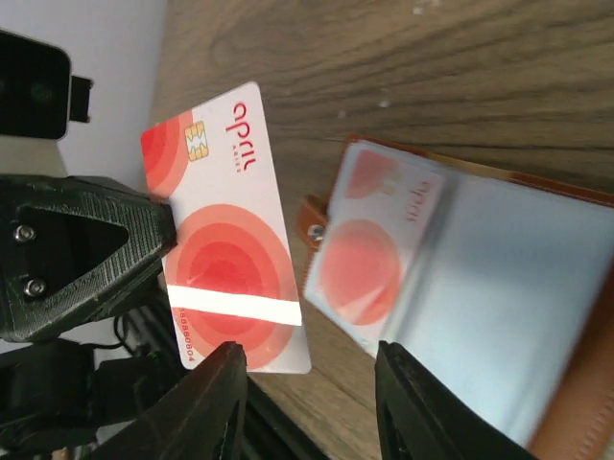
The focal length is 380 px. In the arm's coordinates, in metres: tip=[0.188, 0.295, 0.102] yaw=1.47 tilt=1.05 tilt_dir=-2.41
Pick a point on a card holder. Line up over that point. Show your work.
Card holder: at (577, 426)
Where the gripper would land: (469, 344)
Gap right in the picture ≈ 0.030 m
Gap up in the picture ≈ -0.022 m
Picture right, in the arm's axes = (cos(yaw), sin(yaw)) = (cos(1.47), sin(1.47)) = (0.101, 0.995)
Picture up, in the arm's axes = (-sin(yaw), cos(yaw)) = (-0.995, 0.101)
Move = gap right × picture right + gap up × picture up = 0.030 × (0.101, 0.995) + (-0.022) × (-0.995, 0.101) = (0.025, 0.028) m
Target = tip + move = (0.188, 0.295) + (0.025, 0.028) = (0.213, 0.323) m
Distance to move = √(0.025² + 0.028²) = 0.038 m
Lined up before moving (within 0.02 m)? 0.038 ≥ 0.02, so no
